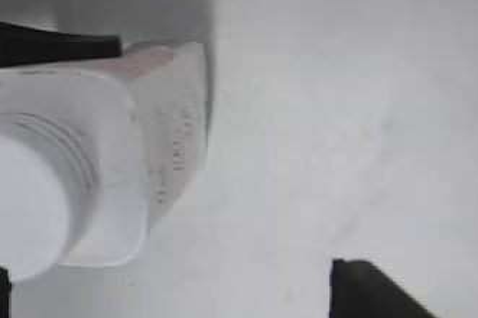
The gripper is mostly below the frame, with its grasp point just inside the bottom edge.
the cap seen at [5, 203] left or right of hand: Left
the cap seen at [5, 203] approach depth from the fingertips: 0.05 meters
